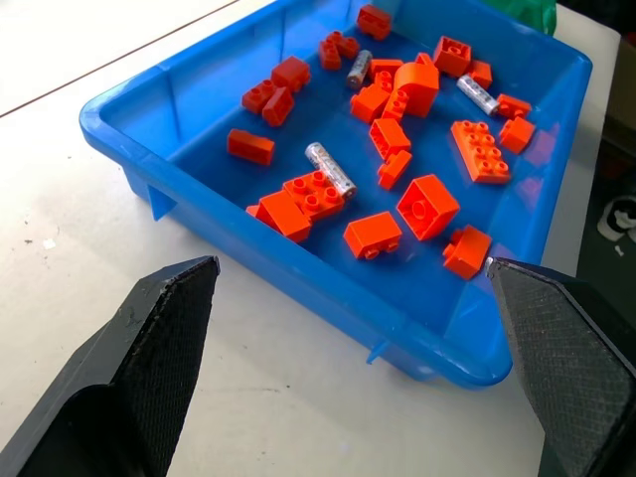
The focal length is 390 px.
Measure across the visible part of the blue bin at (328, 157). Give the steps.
Physical size ~ 24.6 cm
Endpoints: (102, 94), (550, 219)
Size in pixels = sqrt((550 - 102)**2 + (219 - 94)**2) = 465 px
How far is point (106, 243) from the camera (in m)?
0.22
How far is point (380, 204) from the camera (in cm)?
26.9
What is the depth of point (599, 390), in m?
0.06
